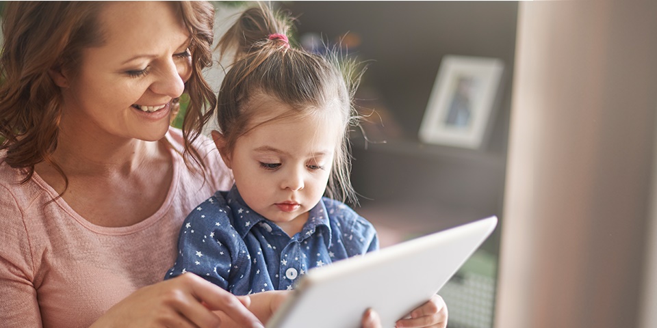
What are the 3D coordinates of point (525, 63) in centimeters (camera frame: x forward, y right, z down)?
(140, 44, -22)

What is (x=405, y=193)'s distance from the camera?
204 cm

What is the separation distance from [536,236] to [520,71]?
0.38 metres

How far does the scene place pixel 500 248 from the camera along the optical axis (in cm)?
200

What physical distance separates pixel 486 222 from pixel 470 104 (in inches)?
58.8

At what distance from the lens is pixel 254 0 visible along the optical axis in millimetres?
943

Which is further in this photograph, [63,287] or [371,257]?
[63,287]

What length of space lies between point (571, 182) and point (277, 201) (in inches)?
25.0

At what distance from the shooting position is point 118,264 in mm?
862

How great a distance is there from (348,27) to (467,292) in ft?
3.37

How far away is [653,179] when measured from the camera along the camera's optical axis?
3.78 ft

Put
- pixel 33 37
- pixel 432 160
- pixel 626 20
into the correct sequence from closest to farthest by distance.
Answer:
pixel 33 37 → pixel 626 20 → pixel 432 160

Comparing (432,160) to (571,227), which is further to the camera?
(432,160)

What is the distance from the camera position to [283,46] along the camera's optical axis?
0.87 m

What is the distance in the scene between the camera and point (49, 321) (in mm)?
841

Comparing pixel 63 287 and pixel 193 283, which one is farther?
pixel 63 287

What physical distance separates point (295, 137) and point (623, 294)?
0.76 meters

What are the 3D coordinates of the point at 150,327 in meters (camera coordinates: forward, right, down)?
(0.70, -0.20, 0.18)

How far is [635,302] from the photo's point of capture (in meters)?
1.20

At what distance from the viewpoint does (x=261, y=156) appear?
843 millimetres

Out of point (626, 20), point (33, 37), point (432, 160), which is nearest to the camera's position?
point (33, 37)

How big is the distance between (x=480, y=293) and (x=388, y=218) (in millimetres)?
505

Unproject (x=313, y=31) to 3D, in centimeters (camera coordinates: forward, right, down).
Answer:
(226, -6, -47)
